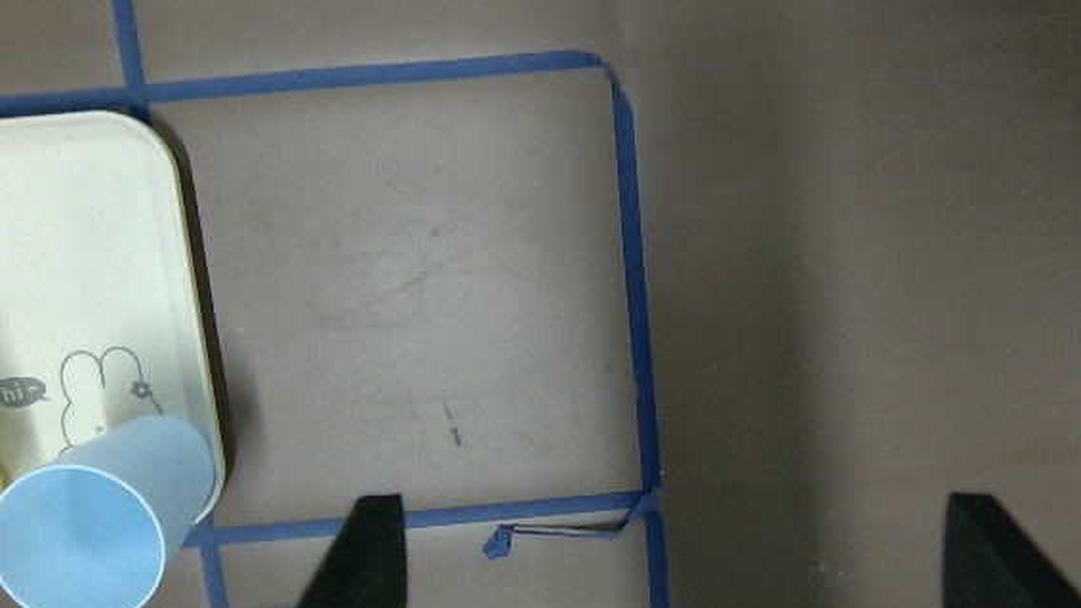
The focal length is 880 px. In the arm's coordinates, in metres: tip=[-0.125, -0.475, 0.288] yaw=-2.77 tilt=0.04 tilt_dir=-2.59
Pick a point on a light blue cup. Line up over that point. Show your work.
Light blue cup: at (96, 523)
Going straight down, the gripper lands at: (621, 244)
Offset right in the image ≈ -0.267 m
Offset up in the image ≈ -0.129 m
Image right, in the arm's axes = (cos(yaw), sin(yaw)) = (cos(-2.77), sin(-2.77)) = (-0.932, -0.363)
Image up, in the arm's axes = (-sin(yaw), cos(yaw)) = (0.363, -0.932)
Move = offset right × image right + offset up × image up = -0.267 × (-0.932, -0.363) + (-0.129) × (0.363, -0.932) = (0.202, 0.217) m
Goal = tip + move = (-0.125, -0.475) + (0.202, 0.217) = (0.077, -0.258) m
Distance to move = √(0.202² + 0.217²) = 0.296 m
Lined up before the move (within 0.02 m)? 0.296 ≥ 0.02, so no
